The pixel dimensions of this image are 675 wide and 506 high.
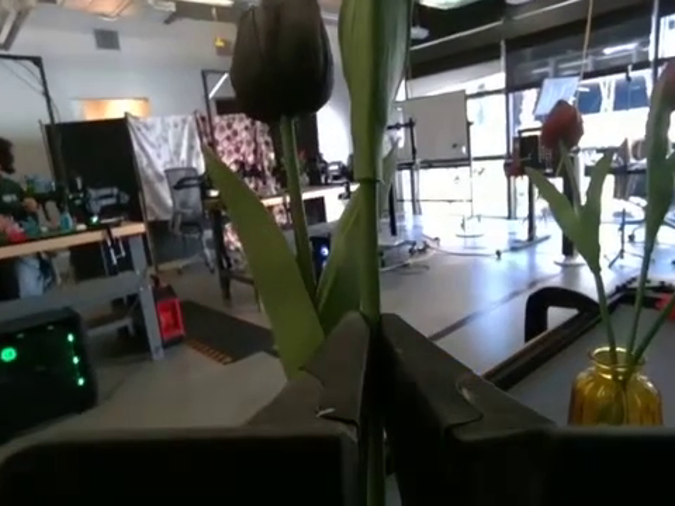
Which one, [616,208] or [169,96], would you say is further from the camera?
[169,96]

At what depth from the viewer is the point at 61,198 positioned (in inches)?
101.12

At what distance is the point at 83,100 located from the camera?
4.131 m

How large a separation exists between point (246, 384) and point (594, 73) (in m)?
4.040

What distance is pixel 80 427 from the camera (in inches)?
81.07

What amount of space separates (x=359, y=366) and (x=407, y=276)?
3.805 m

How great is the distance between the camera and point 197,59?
4528 mm

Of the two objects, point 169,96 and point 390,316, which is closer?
point 390,316

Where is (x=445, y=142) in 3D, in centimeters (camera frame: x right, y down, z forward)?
(105.9, -108.7, 452.2)

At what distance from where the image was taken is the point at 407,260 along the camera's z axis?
4.149 metres

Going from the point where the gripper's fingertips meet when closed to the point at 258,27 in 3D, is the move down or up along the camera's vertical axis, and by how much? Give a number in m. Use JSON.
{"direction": "up", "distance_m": 0.087}

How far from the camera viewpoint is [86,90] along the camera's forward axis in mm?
4139

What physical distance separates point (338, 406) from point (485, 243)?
460.8cm

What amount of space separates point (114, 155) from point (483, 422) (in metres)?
4.124

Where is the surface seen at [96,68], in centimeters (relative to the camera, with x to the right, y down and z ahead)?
(-223.2, -170.8, 416.2)

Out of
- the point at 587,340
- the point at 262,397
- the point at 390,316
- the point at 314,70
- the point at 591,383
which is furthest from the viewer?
the point at 262,397

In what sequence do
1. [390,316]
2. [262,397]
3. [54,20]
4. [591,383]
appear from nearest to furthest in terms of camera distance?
1. [390,316]
2. [591,383]
3. [262,397]
4. [54,20]

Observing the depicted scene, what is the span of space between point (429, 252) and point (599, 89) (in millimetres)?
2068

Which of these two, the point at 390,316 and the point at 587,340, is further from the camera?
the point at 587,340

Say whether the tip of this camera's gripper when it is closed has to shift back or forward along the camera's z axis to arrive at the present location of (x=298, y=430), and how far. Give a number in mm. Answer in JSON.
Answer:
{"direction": "back", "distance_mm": 74}

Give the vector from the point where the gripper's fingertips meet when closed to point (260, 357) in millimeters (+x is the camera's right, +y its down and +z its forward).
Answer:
(-446, 578, 2473)

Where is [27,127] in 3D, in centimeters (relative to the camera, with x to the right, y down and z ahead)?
(-257.2, -104.2, 371.1)

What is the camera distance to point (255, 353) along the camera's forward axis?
2.651m

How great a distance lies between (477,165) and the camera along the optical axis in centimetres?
468.1

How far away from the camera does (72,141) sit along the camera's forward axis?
3.567 metres

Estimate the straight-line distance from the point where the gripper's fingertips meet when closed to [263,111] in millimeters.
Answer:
78

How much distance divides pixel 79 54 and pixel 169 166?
139.5cm
